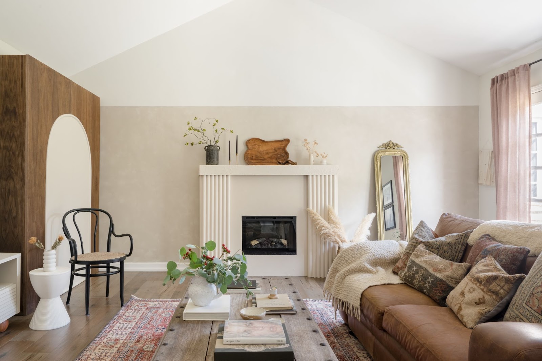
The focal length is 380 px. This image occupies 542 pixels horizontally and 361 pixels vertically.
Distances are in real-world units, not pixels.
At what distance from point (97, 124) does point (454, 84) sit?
4.41 metres

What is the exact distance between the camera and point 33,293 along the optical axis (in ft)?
10.3

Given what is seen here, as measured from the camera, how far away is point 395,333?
191 centimetres

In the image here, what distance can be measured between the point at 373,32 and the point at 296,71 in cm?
109

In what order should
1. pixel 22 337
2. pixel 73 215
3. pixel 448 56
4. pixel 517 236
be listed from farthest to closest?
pixel 448 56
pixel 73 215
pixel 22 337
pixel 517 236

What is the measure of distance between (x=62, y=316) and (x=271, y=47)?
3.59m

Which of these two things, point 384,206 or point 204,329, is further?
point 384,206

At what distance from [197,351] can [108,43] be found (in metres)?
3.88

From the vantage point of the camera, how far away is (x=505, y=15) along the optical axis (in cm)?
346

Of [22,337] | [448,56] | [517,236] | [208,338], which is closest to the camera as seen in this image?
[208,338]

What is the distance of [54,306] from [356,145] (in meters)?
3.53

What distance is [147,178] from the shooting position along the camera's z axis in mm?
4602

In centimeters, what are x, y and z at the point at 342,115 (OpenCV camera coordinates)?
(89, -80, 467)

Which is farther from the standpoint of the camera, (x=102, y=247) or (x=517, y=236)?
(x=102, y=247)

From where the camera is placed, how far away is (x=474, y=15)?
11.9 ft

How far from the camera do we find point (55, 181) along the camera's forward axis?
355cm

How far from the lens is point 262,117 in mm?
4637

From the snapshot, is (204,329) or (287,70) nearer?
(204,329)

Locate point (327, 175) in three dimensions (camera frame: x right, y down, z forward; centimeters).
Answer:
(66, -6, 443)

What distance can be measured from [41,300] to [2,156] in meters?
1.21

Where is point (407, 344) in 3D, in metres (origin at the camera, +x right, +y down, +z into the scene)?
(0.64, 0.77, 1.78)

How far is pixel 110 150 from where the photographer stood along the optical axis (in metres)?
4.60

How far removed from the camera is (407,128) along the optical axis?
4699mm
